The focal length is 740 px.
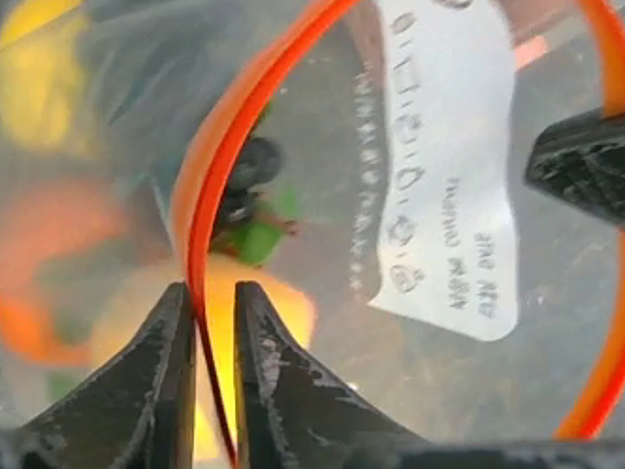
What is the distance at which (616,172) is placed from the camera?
178mm

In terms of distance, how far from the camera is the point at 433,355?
0.473 metres

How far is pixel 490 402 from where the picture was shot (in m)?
0.498

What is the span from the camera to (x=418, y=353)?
46.6cm

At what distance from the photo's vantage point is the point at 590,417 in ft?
0.656

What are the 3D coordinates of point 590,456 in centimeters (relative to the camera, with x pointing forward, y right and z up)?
(3.5, 1.2, -1.0)

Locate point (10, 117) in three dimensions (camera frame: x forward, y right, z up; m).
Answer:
(0.330, -0.142, 0.055)

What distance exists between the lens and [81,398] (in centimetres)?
8.6

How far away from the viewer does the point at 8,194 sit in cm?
33.2

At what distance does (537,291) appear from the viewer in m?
0.517

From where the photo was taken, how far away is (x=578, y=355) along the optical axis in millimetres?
538

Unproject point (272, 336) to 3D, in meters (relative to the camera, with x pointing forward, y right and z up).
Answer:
(0.112, -0.006, -0.015)
